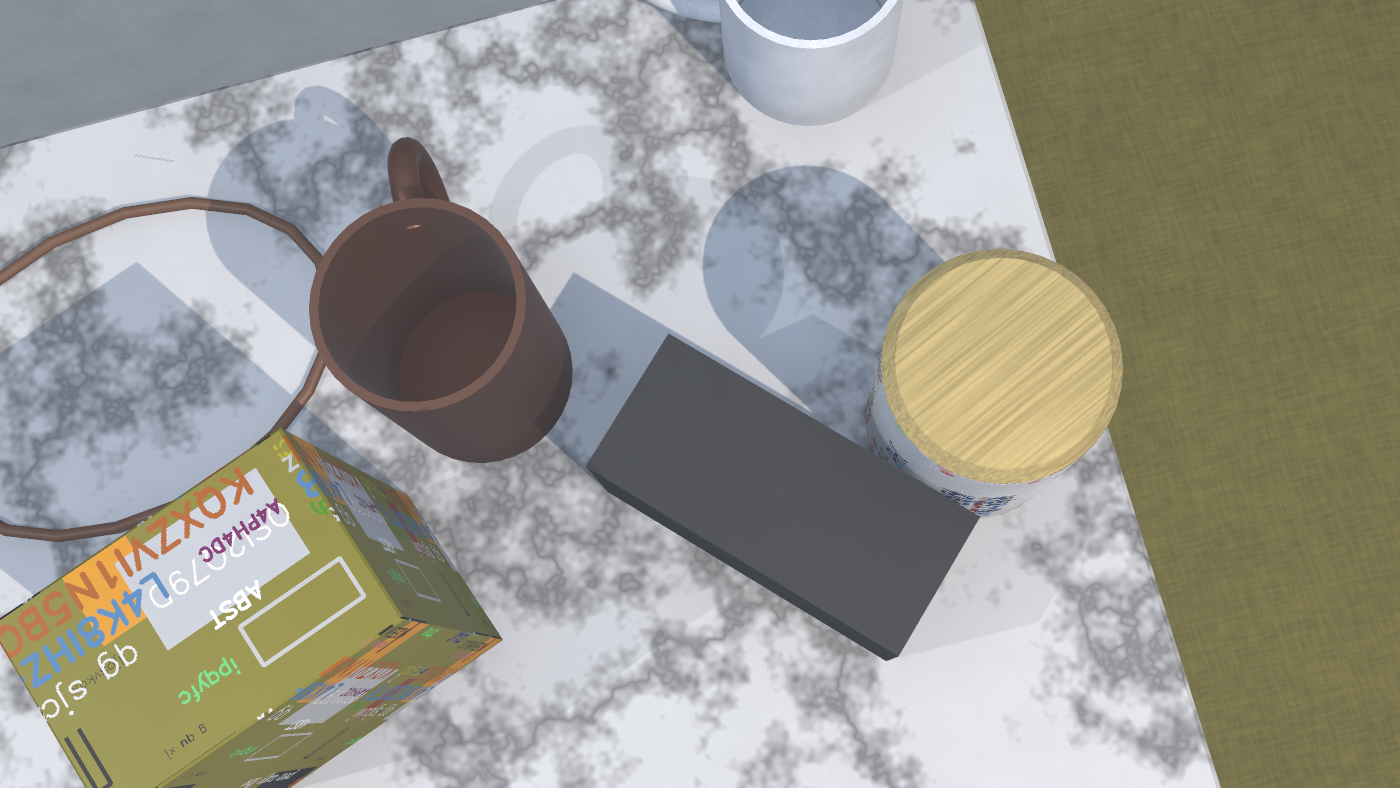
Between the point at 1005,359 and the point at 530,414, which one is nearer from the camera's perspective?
the point at 1005,359

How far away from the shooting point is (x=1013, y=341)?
506 millimetres

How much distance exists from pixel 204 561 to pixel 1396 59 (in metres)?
1.459

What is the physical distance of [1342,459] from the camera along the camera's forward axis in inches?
60.65

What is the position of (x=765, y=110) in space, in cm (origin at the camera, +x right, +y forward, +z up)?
(2.5, 63.4, 10.9)

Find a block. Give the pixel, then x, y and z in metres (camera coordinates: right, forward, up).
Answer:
(781, 498), at (0.027, 0.542, -0.034)

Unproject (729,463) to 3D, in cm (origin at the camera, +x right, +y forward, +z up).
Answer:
(1.0, 54.5, -2.3)

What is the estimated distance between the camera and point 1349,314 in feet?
5.134

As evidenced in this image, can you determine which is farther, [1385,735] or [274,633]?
[1385,735]

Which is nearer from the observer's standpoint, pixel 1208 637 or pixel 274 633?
pixel 274 633

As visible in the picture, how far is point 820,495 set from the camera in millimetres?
542

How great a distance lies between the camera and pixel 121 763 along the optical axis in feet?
1.468

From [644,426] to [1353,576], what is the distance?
1.163m

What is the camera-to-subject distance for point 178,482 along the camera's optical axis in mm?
625

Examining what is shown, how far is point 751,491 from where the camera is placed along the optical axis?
1.782ft

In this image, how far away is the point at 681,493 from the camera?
21.43 inches

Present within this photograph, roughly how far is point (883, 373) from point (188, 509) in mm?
209

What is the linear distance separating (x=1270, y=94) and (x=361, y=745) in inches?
50.54
